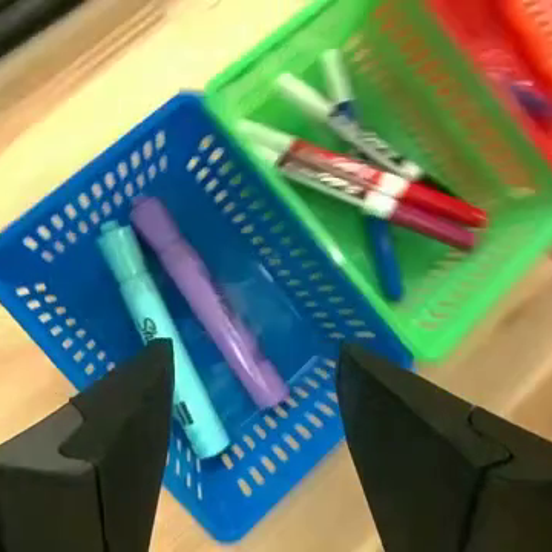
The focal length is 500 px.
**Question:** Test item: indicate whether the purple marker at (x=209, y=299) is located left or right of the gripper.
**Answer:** left

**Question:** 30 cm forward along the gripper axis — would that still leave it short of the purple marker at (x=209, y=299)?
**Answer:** No

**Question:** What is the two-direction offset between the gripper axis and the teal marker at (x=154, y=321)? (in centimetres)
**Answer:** left: 4 and down: 4

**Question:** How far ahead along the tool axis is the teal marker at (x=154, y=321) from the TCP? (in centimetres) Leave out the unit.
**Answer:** 12

